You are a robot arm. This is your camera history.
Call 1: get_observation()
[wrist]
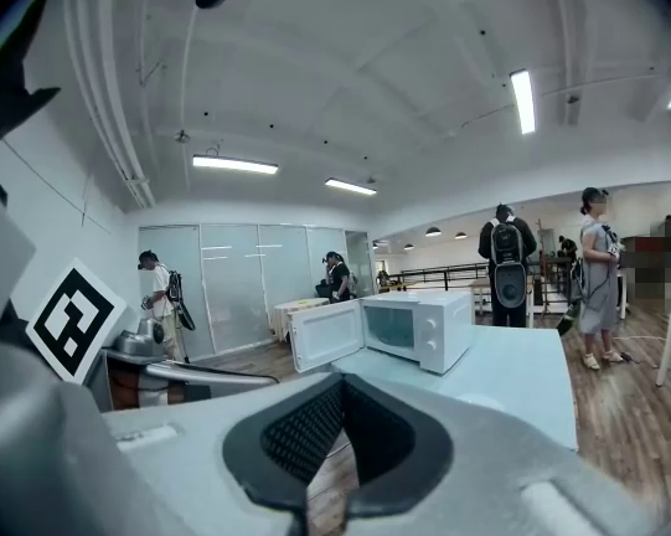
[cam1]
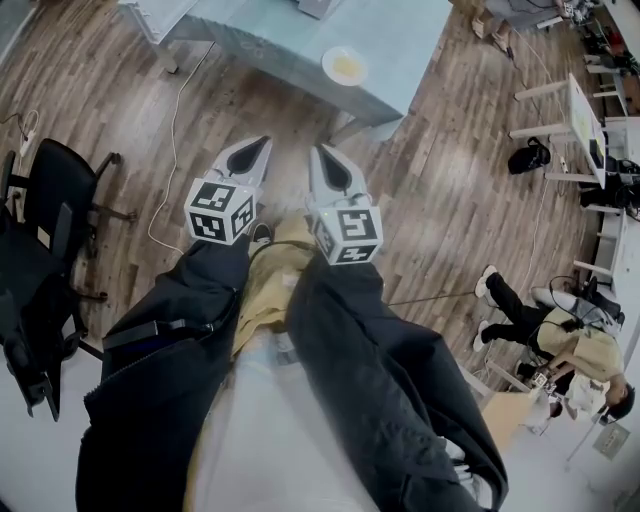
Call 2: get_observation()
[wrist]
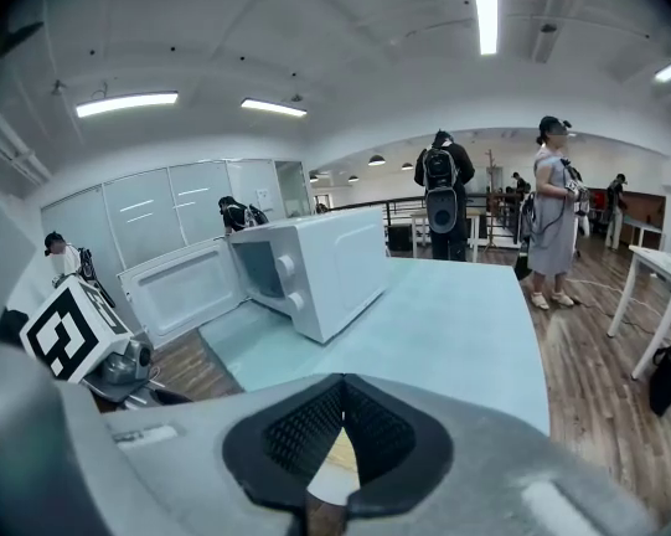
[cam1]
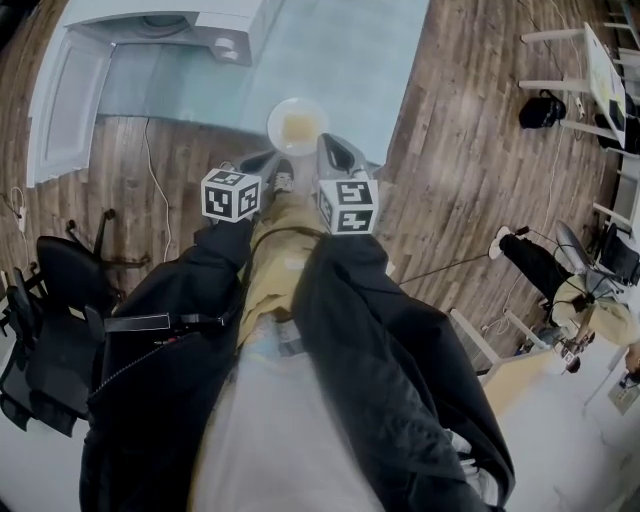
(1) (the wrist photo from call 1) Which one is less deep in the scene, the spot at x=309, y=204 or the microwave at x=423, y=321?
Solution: the microwave at x=423, y=321
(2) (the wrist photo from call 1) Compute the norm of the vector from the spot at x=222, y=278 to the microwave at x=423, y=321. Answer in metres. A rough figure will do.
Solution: 3.3 m
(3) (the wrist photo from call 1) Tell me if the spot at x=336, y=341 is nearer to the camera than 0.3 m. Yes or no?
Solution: no
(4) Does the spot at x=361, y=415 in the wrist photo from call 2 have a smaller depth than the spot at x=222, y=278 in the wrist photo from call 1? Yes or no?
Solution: yes
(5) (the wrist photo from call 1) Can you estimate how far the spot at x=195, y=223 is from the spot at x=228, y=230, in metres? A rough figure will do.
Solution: 0.6 m
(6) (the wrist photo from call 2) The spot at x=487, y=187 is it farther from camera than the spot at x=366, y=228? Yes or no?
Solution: yes
